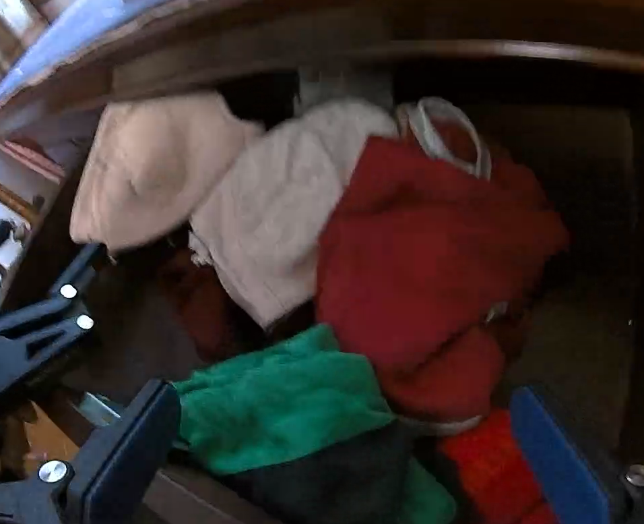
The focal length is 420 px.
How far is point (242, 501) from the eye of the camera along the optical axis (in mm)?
134

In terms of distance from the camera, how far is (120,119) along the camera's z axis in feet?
0.976

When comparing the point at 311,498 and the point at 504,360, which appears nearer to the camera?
the point at 311,498

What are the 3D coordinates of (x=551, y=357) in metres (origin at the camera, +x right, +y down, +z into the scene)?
(0.112, 0.047, 0.177)

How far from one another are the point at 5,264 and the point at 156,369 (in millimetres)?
1444

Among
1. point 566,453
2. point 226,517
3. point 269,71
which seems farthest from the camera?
point 269,71

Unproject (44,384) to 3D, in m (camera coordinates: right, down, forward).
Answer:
(-0.144, 0.062, 0.173)

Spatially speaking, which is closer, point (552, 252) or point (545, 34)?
point (545, 34)

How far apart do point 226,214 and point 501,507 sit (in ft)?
0.692

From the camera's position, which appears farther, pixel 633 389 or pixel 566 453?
pixel 633 389

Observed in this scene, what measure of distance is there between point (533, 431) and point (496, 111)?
23.4 centimetres

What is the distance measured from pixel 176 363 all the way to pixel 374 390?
6.21 inches

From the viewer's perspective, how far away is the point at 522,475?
5.58 inches

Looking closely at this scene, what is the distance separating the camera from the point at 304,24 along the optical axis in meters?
0.159

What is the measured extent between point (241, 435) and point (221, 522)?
0.119 feet

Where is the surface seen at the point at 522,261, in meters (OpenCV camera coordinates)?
(0.090, 0.000, 0.172)

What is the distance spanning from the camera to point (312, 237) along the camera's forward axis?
222 millimetres

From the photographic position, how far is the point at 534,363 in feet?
0.588

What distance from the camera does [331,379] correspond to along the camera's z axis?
144 mm

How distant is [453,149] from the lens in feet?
0.642

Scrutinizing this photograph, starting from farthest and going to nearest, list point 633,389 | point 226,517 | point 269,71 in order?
point 269,71 > point 633,389 > point 226,517

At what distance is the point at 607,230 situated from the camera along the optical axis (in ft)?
0.629

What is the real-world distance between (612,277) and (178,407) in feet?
0.686
